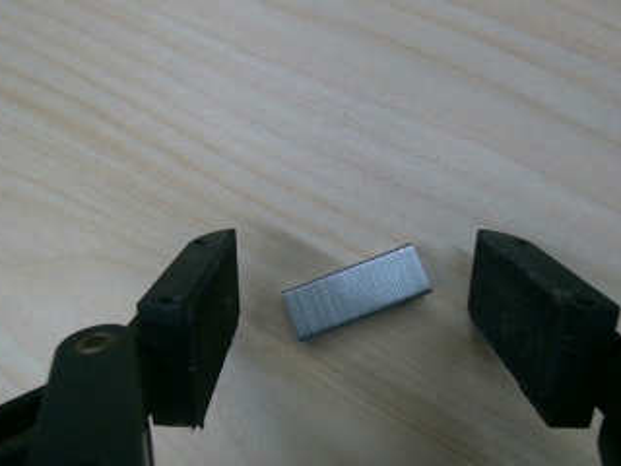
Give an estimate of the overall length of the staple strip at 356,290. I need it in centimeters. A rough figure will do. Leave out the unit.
3

